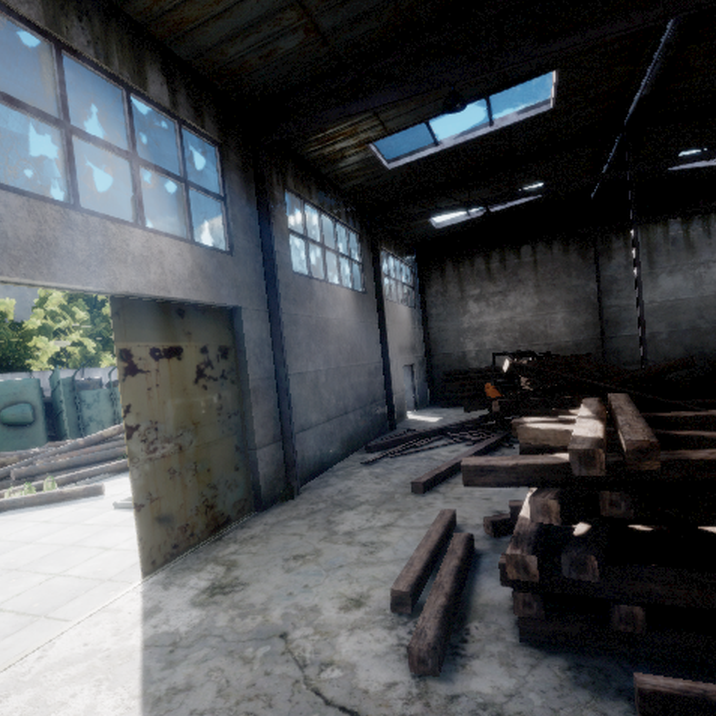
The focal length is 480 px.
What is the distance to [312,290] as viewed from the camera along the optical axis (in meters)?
12.1

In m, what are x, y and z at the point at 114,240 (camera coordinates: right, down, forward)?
(-3.19, -1.52, 6.16)

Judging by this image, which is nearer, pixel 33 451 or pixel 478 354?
pixel 33 451

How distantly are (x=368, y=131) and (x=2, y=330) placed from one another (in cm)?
2050

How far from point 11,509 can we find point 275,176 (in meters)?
10.0

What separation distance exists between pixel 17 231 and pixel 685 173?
73.5 feet

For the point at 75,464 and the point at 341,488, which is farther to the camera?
the point at 75,464

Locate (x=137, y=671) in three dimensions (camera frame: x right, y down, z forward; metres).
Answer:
(-2.07, 2.95, 4.24)

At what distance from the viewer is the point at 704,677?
3761mm

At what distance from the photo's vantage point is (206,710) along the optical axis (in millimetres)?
3683

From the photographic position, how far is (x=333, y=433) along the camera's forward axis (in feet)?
41.0

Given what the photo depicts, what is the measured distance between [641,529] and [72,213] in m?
7.95

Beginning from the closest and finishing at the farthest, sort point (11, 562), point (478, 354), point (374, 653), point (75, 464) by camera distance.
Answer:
point (374, 653) → point (11, 562) → point (75, 464) → point (478, 354)

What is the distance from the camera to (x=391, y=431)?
1707 cm

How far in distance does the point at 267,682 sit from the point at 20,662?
2692 mm

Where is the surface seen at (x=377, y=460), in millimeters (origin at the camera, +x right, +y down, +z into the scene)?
(486, 2712, 12554)

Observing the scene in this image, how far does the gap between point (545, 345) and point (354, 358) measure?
12462 mm

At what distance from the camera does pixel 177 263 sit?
7.30m

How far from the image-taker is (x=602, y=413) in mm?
5225

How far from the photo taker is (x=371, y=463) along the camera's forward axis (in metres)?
12.3

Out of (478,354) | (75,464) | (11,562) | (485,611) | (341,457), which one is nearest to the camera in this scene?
(485,611)

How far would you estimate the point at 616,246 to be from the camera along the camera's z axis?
22.3 meters

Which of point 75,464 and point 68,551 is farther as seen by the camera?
point 75,464
